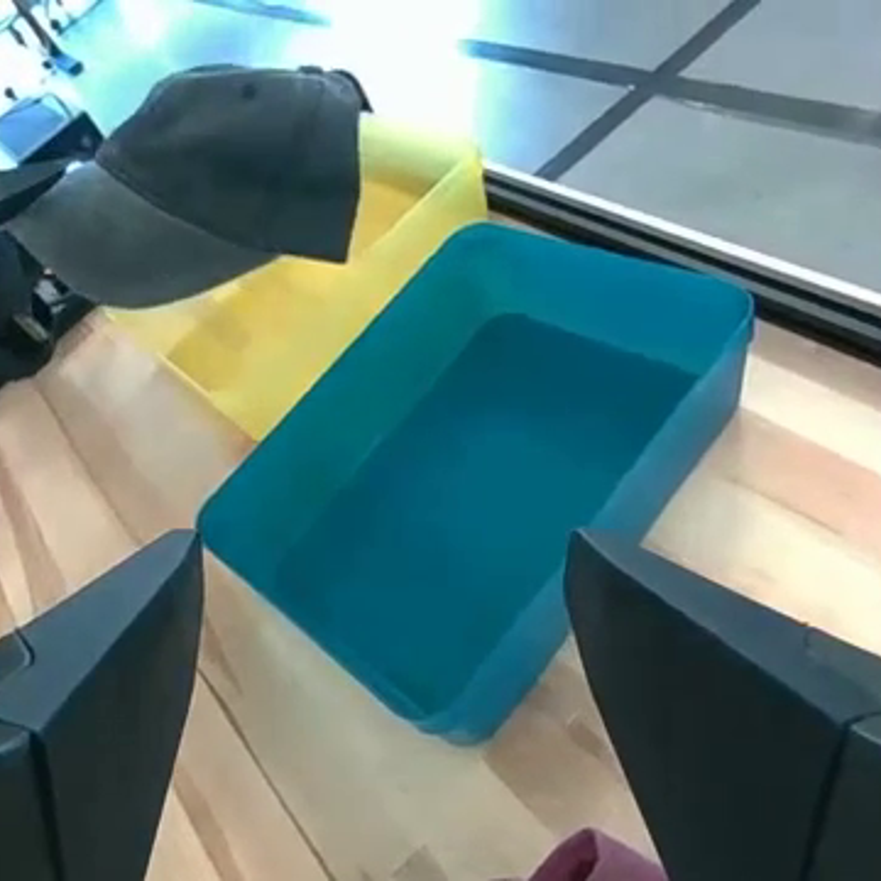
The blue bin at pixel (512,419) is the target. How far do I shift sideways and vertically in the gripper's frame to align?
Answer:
Right: 97 millimetres and down: 97 millimetres.
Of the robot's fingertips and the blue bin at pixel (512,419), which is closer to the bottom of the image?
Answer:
The robot's fingertips.
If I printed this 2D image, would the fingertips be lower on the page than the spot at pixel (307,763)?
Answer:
No.
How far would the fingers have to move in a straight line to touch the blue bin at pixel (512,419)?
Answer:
372 millimetres.
